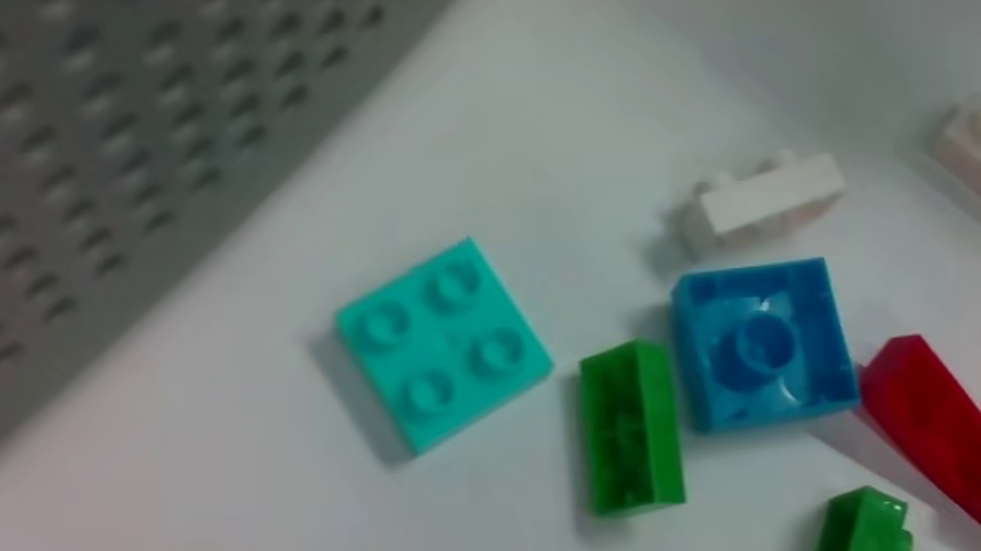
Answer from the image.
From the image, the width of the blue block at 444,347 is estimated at 3.1 centimetres.
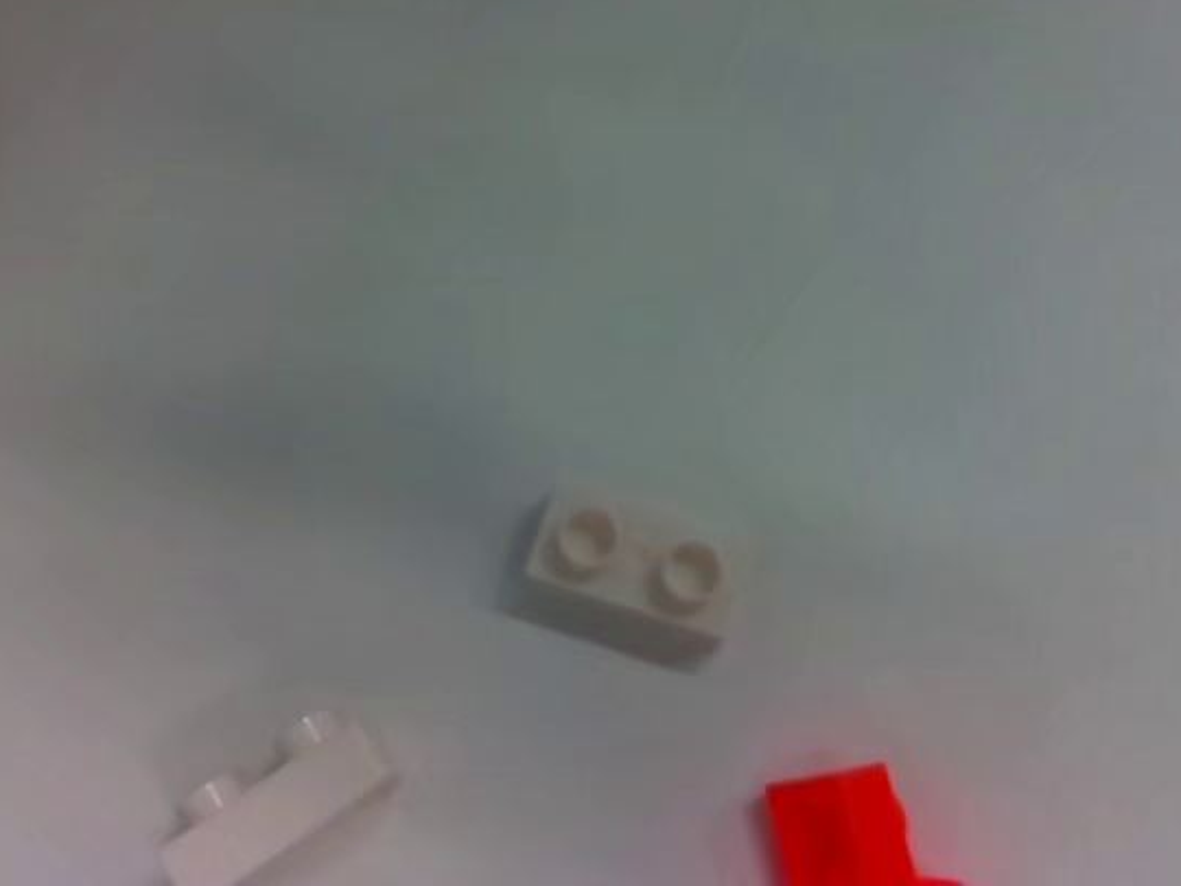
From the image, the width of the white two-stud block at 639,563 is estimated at 1.7 centimetres.
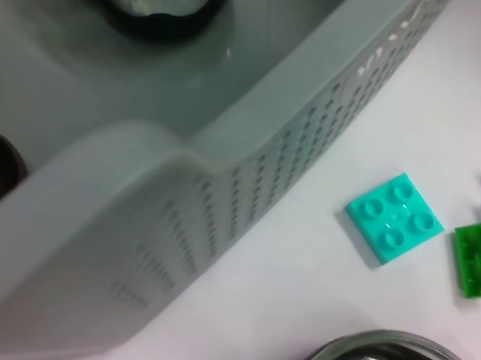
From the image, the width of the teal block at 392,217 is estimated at 3.2 centimetres.
